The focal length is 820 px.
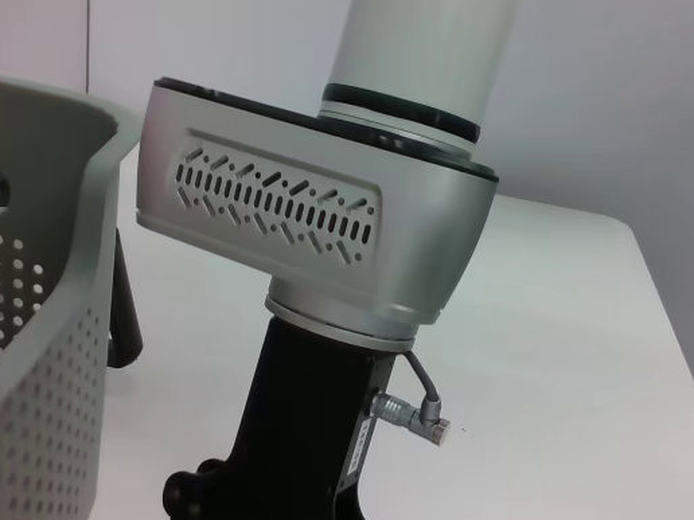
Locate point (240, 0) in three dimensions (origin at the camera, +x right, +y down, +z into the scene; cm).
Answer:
(-10.8, -26.3, 82.5)

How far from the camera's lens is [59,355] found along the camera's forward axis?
28.0cm

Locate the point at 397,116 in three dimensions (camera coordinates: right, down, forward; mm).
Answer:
(13, -38, 216)

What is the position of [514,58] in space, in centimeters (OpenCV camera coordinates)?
(16.5, -20.0, 81.4)

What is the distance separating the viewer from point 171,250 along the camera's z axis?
63.2 centimetres

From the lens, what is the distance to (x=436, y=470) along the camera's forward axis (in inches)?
18.00

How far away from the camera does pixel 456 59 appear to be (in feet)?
0.71

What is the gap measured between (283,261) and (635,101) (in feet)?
2.28

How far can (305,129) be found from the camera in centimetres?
20.4

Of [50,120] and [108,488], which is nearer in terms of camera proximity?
[50,120]

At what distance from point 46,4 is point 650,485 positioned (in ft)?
2.13

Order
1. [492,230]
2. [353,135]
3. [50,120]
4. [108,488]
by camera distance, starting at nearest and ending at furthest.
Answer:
[353,135]
[50,120]
[108,488]
[492,230]

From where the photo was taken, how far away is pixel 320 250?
20.9 centimetres

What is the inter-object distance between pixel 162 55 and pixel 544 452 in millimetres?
585

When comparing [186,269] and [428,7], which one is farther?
[186,269]

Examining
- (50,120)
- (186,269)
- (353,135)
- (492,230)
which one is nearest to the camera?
(353,135)

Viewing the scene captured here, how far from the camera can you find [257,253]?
0.21 meters

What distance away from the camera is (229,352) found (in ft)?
1.72

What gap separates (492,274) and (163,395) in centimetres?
31.6

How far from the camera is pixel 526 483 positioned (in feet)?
1.51

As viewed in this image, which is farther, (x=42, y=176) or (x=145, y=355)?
(x=145, y=355)

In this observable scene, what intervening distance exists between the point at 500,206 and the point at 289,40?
0.898 feet

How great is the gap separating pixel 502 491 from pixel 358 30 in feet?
1.01
